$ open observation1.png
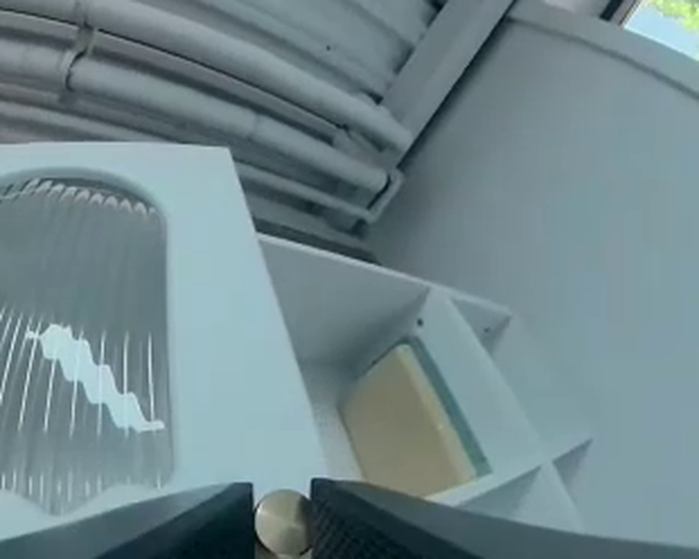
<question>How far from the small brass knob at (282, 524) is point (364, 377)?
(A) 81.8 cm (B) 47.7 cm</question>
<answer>B</answer>
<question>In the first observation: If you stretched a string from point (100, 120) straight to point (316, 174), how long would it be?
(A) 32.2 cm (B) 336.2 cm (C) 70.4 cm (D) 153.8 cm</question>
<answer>C</answer>
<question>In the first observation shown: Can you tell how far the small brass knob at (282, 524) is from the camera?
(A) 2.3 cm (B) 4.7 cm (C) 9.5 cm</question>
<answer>C</answer>
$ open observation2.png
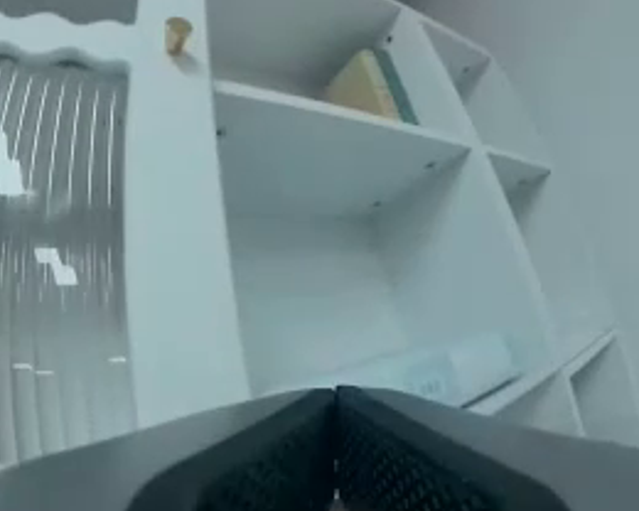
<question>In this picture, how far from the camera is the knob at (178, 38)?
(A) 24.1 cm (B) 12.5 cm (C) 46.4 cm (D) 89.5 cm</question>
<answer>A</answer>
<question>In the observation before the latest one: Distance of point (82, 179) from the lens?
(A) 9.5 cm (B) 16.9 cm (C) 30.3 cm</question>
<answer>B</answer>
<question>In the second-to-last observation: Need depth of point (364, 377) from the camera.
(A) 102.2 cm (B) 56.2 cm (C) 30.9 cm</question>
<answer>B</answer>
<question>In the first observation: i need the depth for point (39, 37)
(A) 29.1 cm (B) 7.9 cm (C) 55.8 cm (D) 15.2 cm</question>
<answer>C</answer>
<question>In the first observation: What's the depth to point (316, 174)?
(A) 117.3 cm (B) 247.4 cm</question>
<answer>A</answer>
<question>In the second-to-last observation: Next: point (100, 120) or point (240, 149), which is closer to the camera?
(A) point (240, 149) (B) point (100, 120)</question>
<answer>B</answer>
